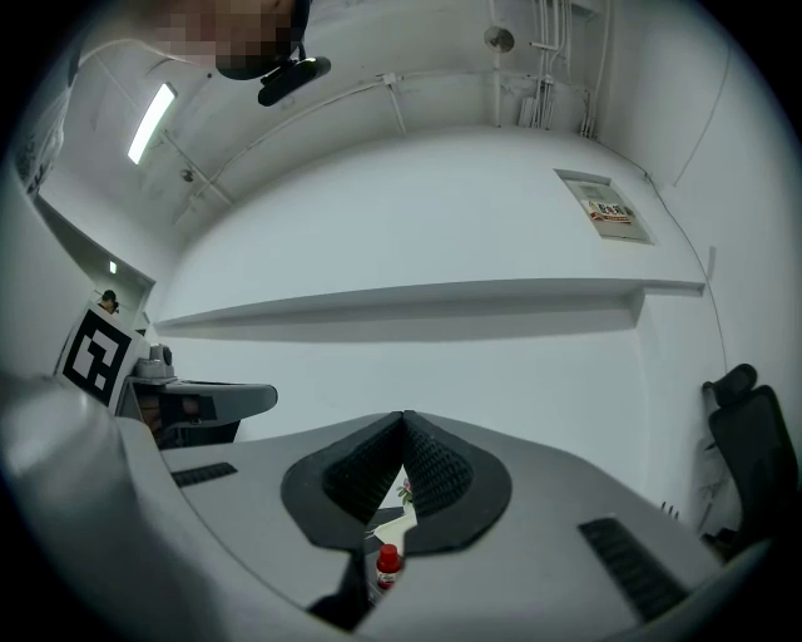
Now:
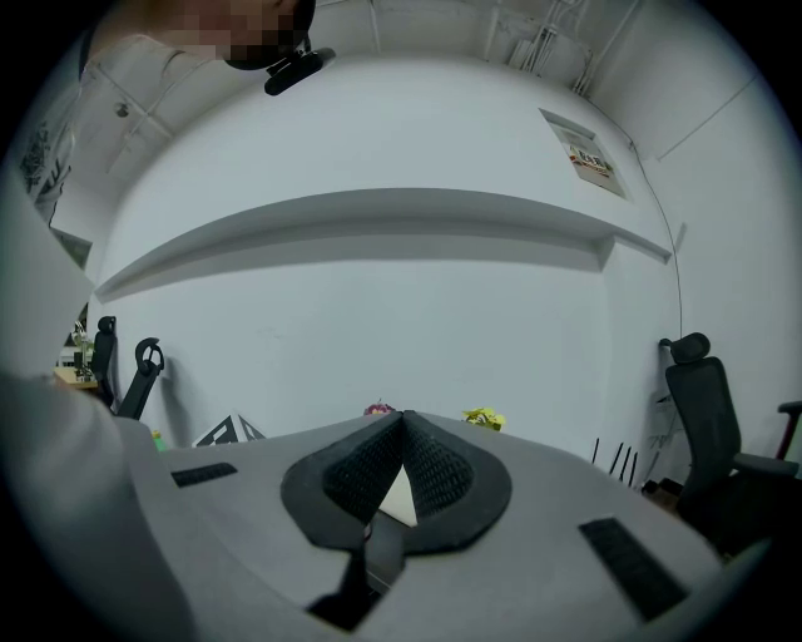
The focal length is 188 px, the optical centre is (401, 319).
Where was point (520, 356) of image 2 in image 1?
[555, 428]
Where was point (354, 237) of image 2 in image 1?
[397, 321]
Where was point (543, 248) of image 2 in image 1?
[573, 316]
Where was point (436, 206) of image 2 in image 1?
[469, 292]
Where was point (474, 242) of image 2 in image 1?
[506, 321]
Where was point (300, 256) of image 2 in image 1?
[351, 336]
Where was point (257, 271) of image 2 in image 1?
[313, 345]
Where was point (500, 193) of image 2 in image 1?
[526, 277]
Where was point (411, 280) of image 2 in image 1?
[449, 360]
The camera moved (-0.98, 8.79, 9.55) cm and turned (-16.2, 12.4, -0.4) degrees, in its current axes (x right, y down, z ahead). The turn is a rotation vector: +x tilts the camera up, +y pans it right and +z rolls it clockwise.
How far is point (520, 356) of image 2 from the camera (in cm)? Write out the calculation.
Match in image 1: (555, 428)
Lens distortion: too large to triangulate
Depth ≈ 60.3 cm
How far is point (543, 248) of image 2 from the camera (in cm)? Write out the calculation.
Match in image 1: (573, 316)
Lens distortion: too large to triangulate
Depth ≈ 63.7 cm
